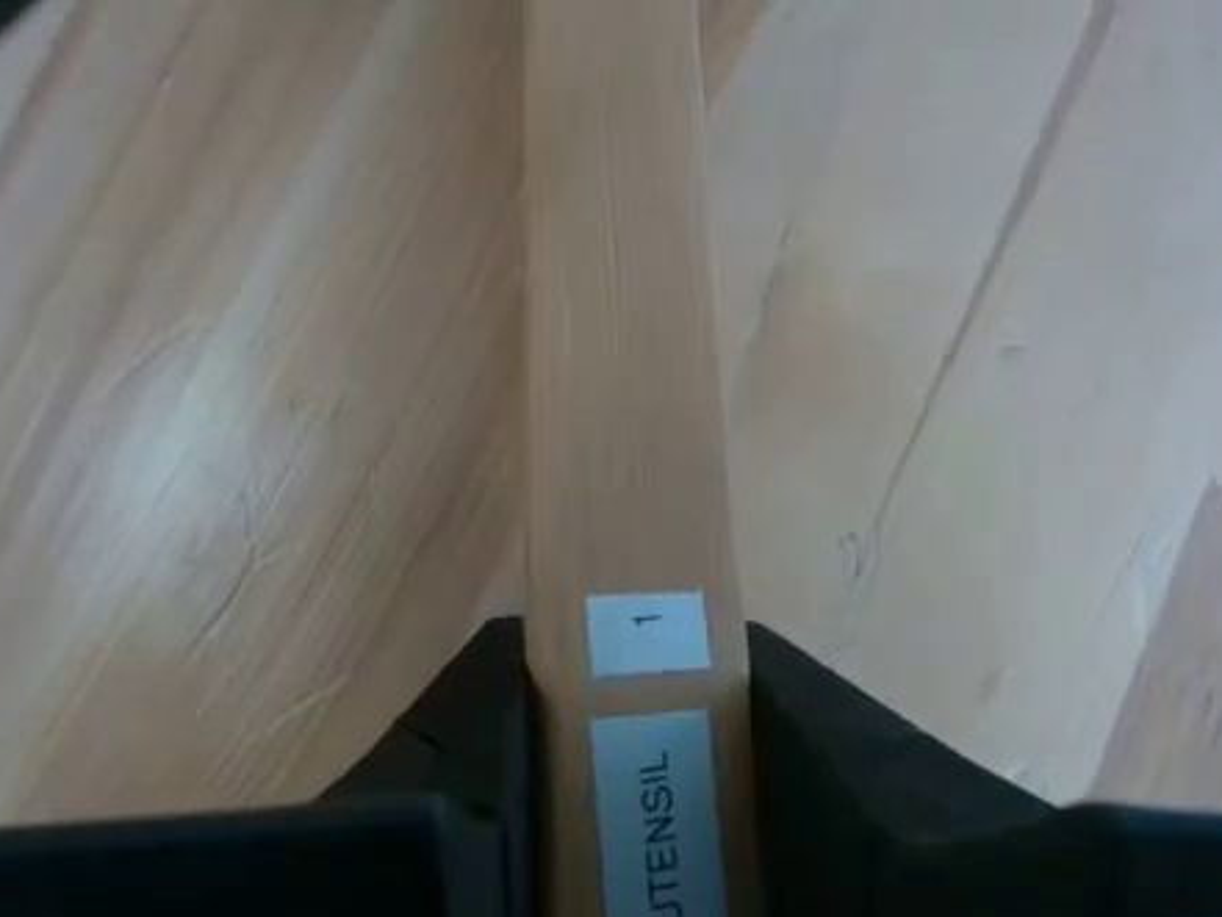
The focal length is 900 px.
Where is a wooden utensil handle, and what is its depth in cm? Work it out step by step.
Location: (622, 416)
Endpoints: (526, 506), (728, 493)
Apparent span = sqrt((728 - 526)**2 + (506 - 493)**2) = 202 px
True span ~ 2.0 cm
Distance from the camera = focal length * true span / apparent span = 900 * 2.0 / 202 = 8.9 cm
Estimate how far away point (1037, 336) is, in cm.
12.1
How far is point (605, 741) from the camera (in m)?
0.08
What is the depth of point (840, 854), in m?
0.07
